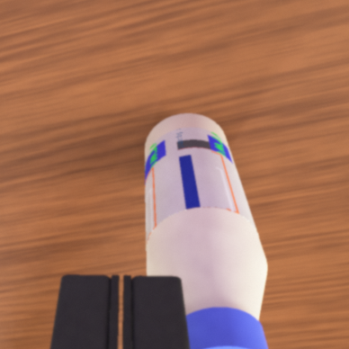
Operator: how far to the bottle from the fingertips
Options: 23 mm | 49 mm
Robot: 49 mm
